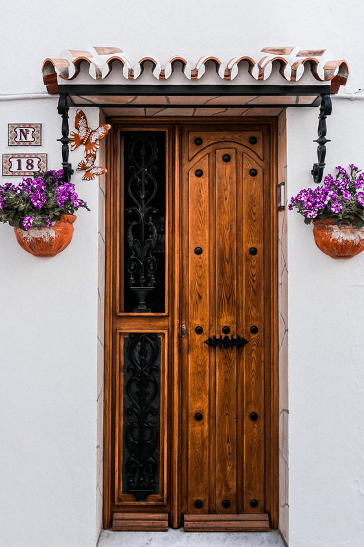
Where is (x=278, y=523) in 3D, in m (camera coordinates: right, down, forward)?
(0.61, 1.59, 3.04)

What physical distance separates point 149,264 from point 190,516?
163 centimetres

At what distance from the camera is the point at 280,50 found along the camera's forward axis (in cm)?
265

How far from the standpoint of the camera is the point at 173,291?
3076 mm

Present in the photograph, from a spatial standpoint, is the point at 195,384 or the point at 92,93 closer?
the point at 92,93

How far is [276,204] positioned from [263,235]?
0.73 feet

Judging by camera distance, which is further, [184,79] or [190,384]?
[190,384]

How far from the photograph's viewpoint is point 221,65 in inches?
97.1

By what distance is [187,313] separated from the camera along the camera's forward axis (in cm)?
308

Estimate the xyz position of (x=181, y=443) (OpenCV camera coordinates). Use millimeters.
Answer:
(-4, 1111, 3102)

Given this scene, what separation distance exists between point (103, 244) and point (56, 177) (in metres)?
0.52

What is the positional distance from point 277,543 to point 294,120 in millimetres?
2595

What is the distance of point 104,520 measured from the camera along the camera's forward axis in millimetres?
3018

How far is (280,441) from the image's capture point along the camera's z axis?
3003mm

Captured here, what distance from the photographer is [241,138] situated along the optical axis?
3.09 meters

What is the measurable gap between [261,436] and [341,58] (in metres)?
2.46

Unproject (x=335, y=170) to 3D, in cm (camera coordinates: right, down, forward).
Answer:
(95, -64, 289)

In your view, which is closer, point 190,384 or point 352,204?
point 352,204

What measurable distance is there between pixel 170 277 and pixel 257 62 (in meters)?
1.41

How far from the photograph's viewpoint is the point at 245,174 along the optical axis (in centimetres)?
308

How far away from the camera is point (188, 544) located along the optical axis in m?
2.91
